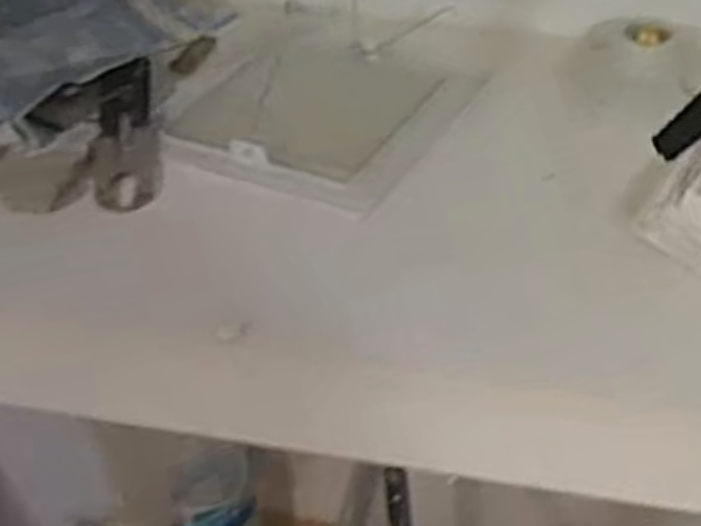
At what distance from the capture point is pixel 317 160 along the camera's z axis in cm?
62.1

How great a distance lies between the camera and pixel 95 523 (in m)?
1.310

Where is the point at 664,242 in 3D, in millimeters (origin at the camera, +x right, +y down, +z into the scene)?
(154, -10, 523)

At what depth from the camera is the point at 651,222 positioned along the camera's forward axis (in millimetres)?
529

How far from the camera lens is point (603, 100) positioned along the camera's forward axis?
2.103 feet

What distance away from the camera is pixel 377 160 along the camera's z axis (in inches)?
24.52

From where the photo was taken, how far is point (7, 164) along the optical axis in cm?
63.9

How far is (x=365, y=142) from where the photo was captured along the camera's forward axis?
2.086 feet

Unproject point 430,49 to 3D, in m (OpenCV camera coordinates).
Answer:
(0.053, -0.136, 0.700)

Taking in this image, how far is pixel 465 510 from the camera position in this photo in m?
1.116

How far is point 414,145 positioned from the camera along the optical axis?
2.077 feet
